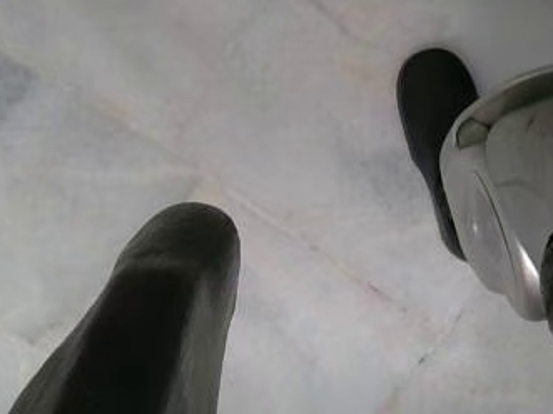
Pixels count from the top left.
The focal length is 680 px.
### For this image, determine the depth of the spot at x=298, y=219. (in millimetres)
639 mm

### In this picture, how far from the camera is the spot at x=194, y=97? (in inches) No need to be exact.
25 in

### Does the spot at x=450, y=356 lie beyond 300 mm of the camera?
yes

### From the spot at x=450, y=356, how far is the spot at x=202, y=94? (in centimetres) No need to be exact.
34 cm

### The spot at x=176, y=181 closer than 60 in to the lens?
yes

